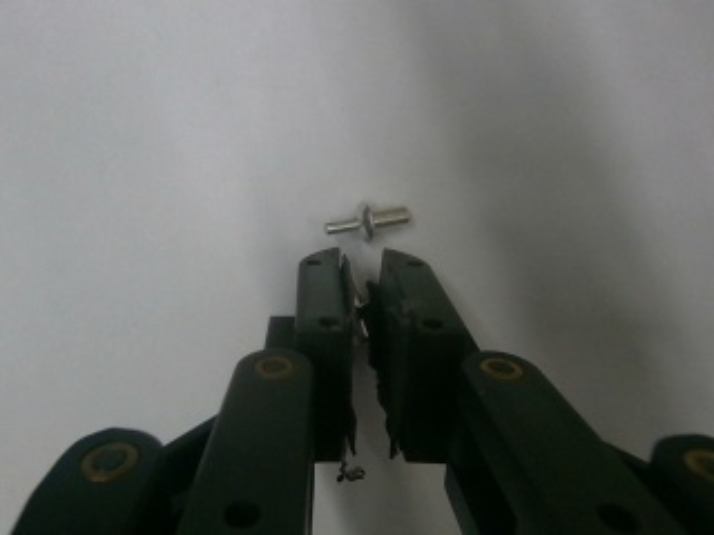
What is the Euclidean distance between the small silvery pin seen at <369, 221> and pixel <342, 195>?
0.4 in
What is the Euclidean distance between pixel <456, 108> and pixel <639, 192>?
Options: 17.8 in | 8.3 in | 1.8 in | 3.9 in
1.8 in
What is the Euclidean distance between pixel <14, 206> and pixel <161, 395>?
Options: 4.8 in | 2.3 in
2.3 in
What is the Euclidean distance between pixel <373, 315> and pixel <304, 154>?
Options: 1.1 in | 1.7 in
1.7 in
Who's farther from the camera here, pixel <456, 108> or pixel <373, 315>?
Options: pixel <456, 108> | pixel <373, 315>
pixel <456, 108>
